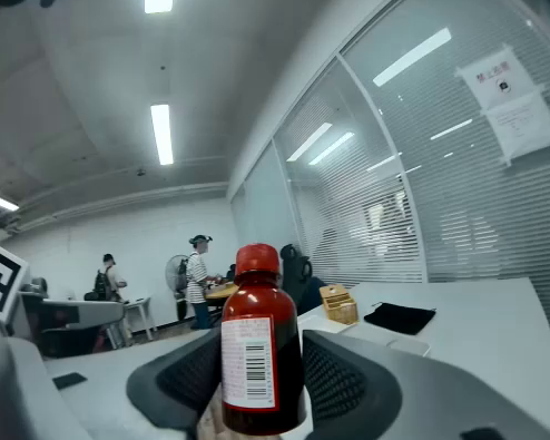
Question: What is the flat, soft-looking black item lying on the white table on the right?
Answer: A black cloth or pouch

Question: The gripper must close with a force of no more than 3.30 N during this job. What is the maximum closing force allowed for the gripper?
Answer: 3.30 N

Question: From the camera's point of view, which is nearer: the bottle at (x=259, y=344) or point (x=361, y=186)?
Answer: bottle at (x=259, y=344)

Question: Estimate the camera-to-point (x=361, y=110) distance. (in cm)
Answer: 96.1

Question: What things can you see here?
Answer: A bottle held in a gripper, white tables, a small wooden box, a black pouch, a large fan, two people, and glass panels with blinds.

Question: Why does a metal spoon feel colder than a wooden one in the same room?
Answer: Metal conducts heat away from your hand faster than wood does.

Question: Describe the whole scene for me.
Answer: A gripper holds a dark reddish-brown bottle upright in front of the camera, with white tables around it. Two people stand in the background near tables and a large fan. Glass panels with blinds run along the right side, and bright strip lights hang overhead.

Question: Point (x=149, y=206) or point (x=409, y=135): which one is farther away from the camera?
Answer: point (x=149, y=206)

